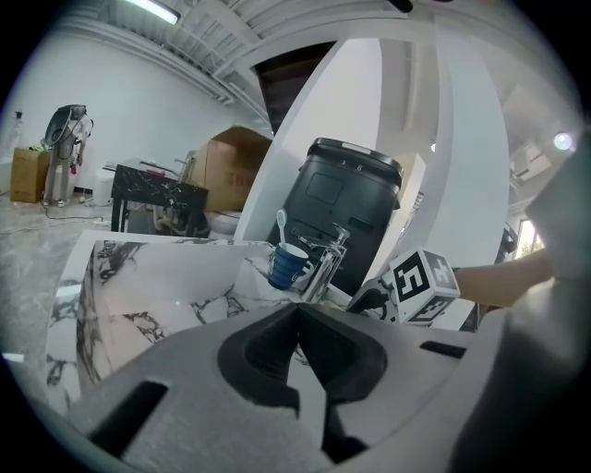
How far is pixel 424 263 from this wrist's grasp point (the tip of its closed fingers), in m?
0.151

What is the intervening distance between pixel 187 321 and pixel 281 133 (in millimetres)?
1003

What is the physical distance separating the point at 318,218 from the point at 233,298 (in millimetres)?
484

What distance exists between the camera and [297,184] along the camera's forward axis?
2.340ft

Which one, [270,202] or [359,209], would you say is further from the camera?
[270,202]

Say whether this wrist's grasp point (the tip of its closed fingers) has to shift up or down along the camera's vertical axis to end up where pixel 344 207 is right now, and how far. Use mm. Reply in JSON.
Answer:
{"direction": "up", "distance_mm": 179}

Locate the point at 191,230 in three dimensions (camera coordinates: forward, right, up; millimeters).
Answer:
(775, -666, 28)

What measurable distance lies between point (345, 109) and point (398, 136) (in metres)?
3.411

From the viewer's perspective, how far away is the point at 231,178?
0.884 metres

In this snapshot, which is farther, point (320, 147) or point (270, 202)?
point (270, 202)

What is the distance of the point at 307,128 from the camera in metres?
0.840

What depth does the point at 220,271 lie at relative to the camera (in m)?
0.323

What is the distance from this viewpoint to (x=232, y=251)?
1.080ft

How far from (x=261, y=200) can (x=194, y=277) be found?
641mm

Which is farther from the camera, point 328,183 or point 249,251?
point 328,183

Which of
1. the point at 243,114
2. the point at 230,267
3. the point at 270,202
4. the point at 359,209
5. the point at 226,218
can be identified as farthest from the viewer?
the point at 243,114

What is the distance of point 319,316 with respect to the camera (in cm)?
8.4

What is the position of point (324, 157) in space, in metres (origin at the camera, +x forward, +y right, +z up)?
(0.649, 0.149, 0.395)

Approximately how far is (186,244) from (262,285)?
0.639 ft

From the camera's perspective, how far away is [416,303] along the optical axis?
0.123 meters

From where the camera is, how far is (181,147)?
2139 millimetres

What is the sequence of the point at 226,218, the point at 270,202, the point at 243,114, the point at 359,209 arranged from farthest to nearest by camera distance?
the point at 243,114
the point at 226,218
the point at 270,202
the point at 359,209

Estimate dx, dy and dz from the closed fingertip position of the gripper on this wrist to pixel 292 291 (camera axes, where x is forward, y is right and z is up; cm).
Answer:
(20.6, -1.5, -8.1)

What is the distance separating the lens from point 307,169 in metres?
0.692

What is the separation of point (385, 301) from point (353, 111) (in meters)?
1.937

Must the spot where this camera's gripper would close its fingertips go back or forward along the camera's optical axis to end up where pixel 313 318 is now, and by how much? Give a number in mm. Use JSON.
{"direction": "back", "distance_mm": 25}

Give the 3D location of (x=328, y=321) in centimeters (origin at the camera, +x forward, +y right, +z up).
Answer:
(7.6, 2.0, -5.3)
